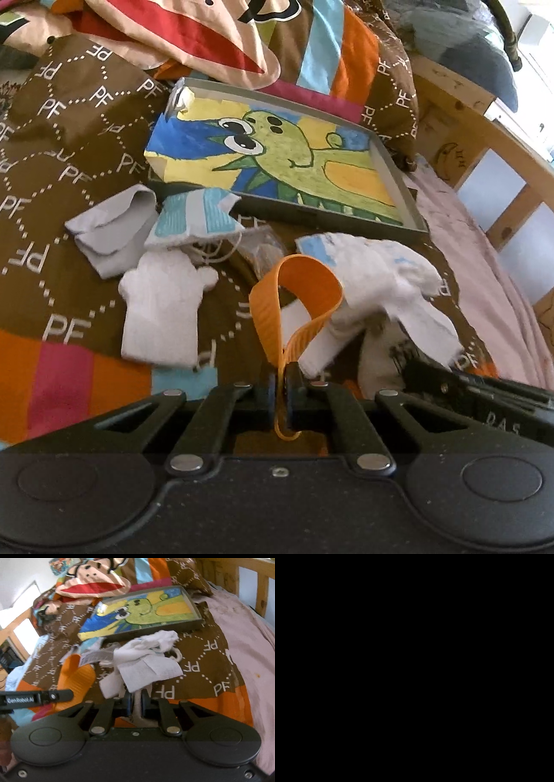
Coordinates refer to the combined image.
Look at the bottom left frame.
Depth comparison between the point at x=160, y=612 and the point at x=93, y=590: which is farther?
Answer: the point at x=93, y=590
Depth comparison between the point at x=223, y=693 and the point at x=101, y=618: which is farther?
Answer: the point at x=101, y=618
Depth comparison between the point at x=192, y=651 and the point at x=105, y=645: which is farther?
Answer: the point at x=105, y=645
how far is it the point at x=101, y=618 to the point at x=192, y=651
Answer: 354 millimeters
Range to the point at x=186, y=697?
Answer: 199 millimeters
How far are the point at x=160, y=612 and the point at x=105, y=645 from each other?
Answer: 207 millimeters
